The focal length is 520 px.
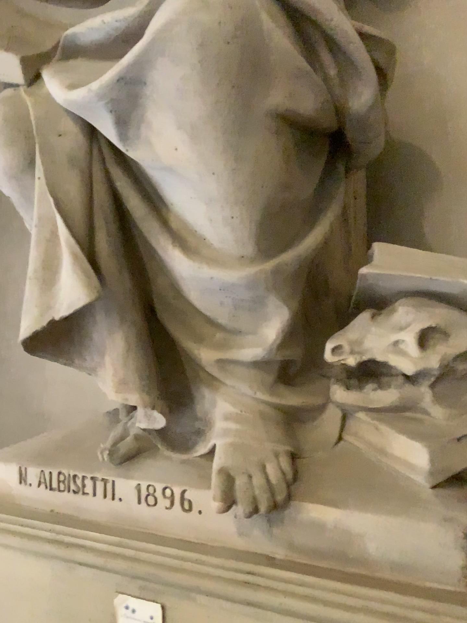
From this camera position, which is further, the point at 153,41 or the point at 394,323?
the point at 394,323

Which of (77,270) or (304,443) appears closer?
(77,270)

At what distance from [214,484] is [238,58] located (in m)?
0.91

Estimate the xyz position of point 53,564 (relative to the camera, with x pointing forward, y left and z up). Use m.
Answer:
(1.38, 0.48, -0.68)

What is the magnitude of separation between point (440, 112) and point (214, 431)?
56.6 inches

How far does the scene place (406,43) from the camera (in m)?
2.03

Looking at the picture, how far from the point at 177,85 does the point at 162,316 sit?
0.60 meters

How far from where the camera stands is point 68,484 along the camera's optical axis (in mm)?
1480

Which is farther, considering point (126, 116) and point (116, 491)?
point (116, 491)

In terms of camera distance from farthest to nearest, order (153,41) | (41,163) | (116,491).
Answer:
(116,491)
(41,163)
(153,41)

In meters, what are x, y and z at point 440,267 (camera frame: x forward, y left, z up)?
(1.21, -0.48, 0.10)

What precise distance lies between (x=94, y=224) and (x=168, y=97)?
0.38m

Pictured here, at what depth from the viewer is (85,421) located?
171 centimetres

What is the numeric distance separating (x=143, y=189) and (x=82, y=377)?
1.49 metres

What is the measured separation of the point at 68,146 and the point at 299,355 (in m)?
0.79

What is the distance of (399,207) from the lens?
6.63 ft

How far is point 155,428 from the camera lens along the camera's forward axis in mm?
1368

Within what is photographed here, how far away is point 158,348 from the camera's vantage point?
1459 mm

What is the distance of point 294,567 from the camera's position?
112 centimetres

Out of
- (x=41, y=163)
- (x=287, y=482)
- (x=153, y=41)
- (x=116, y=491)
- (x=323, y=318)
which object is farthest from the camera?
(x=323, y=318)

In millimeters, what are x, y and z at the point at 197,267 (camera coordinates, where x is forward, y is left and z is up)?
(1190, 86, 96)

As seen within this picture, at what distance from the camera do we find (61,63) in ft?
4.54

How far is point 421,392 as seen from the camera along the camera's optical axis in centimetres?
123
